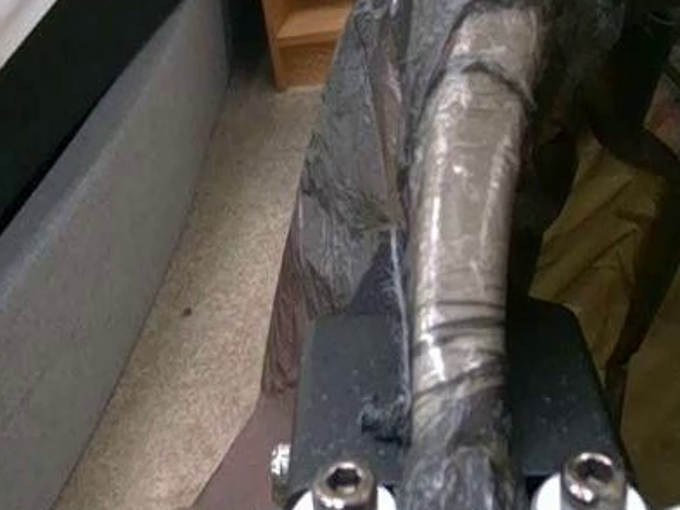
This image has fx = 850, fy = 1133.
Input: distance from the spot at pixel (x=121, y=211) to the spot at pixel (x=73, y=434) in cm? Answer in a sentence.
Output: The spot at pixel (x=73, y=434) lies at a distance from the spot at pixel (x=121, y=211) of about 16.4 centimetres.
Input: Checking: how far is the spot at pixel (x=137, y=398) from my camera right now in cm? Answer in a sentence.
Output: From the viewpoint of this photo, the spot at pixel (x=137, y=398) is 82.9 centimetres away.
Input: distance camera the spot at pixel (x=163, y=132)
Measure in cm. Answer in a sentence.
Output: The spot at pixel (x=163, y=132) is at a depth of 90.6 centimetres.
Input: In the actual world, the spot at pixel (x=120, y=460) is how far from the spot at pixel (x=137, y=398) in cm? Answer in a sentence.
Output: In the real scene, the spot at pixel (x=120, y=460) and the spot at pixel (x=137, y=398) are separated by 6.3 centimetres, point to point.
